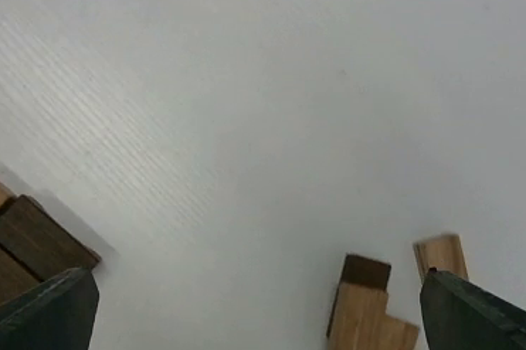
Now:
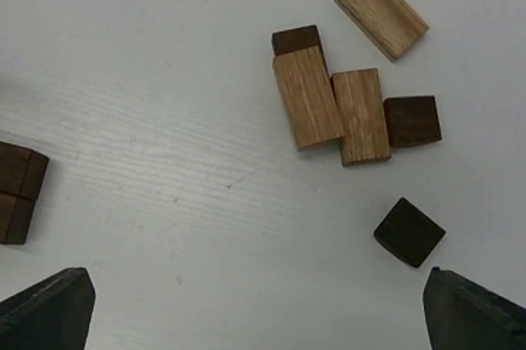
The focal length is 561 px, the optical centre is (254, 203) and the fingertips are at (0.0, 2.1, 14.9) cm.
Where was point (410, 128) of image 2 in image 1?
out of view
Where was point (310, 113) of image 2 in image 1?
out of view
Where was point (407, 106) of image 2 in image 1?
out of view
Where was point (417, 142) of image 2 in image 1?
out of view
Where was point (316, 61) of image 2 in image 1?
[380, 307]
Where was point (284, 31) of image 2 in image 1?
[360, 257]
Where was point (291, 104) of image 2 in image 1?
[342, 333]
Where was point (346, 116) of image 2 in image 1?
out of view
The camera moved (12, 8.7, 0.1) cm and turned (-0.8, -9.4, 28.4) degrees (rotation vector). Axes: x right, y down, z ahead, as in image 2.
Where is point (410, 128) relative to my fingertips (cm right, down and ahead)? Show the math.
Same point in image 1: out of view, so can't triangulate
Estimated depth ≈ 34.9 cm
Right of the camera = (x − centre x) × depth ÷ focal length = (410 − 254) × 34.9 ÷ 561 = 9.7 cm
Down from the camera = (y − centre y) × depth ÷ focal length = (128 − 203) × 34.9 ÷ 561 = -4.7 cm
Offset = (right, down, depth) − fingertips = (9.7, -4.7, 34.9) − (0.0, 2.1, 14.9) = (9.7, -6.8, 20.0) cm
Between the fingers? no
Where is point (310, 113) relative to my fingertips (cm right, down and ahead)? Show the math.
Same point in image 1: out of view, so can't triangulate
Estimated depth ≈ 33.7 cm
Right of the camera = (x − centre x) × depth ÷ focal length = (310 − 254) × 33.7 ÷ 561 = 3.4 cm
Down from the camera = (y − centre y) × depth ÷ focal length = (113 − 203) × 33.7 ÷ 561 = -5.4 cm
Offset = (right, down, depth) − fingertips = (3.4, -5.4, 33.7) − (0.0, 2.1, 14.9) = (3.4, -7.5, 18.8) cm
Between the fingers? no
